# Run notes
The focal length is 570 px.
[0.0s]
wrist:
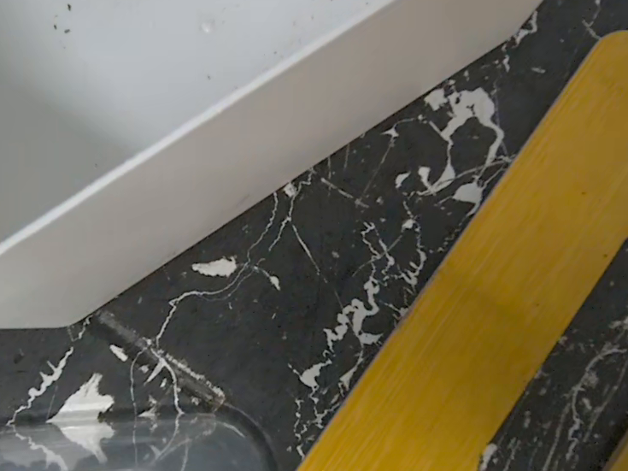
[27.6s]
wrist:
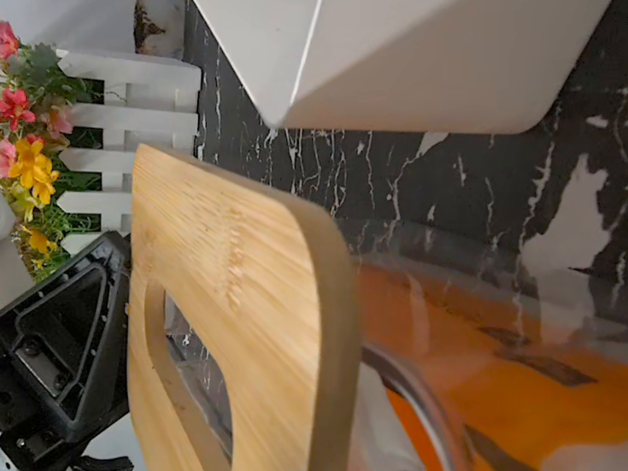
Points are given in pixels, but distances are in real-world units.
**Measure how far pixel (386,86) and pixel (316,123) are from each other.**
2.1 cm

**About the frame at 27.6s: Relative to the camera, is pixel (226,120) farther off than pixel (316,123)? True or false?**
true

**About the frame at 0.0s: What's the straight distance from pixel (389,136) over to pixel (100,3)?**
11.5 cm

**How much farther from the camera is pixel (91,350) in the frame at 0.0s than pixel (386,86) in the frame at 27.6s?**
3.0 cm

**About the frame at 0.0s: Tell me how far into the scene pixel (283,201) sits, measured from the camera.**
20.4 cm

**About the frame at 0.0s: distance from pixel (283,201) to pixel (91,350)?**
8.2 cm

